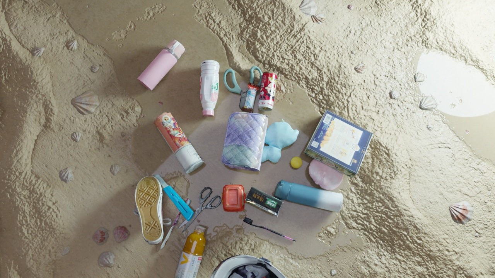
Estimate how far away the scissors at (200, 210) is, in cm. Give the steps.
Edge pixels: (178, 227), (219, 196)
True size across the view ≈ 17.7 cm
Apparent size = √((219 − 178)² + (227 − 196)²) = 51 px
Focal length ≈ 350 px
Depth = focal length × true size / apparent size = 350 × 17.7 / 51 = 121.5 cm
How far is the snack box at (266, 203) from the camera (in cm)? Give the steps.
Edge pixels: (247, 193), (280, 209)
True size across the view ≈ 11.7 cm
Apparent size = √((280 − 247)² + (209 − 193)²) = 37 px
Depth = focal length × true size / apparent size = 350 × 11.7 / 37 = 110.7 cm
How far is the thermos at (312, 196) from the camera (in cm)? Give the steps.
Edge pixels: (275, 188), (342, 204)
True size across the view ≈ 23.0 cm
Apparent size = √((342 − 275)² + (204 − 188)²) = 69 px
Depth = focal length × true size / apparent size = 350 × 23.0 / 69 = 116.7 cm
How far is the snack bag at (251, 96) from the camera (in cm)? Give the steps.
Edge pixels: (253, 83), (245, 111)
True size across the view ≈ 10.3 cm
Apparent size = √((253 − 245)² + (111 − 83)²) = 29 px
Depth = focal length × true size / apparent size = 350 × 10.3 / 29 = 124.3 cm
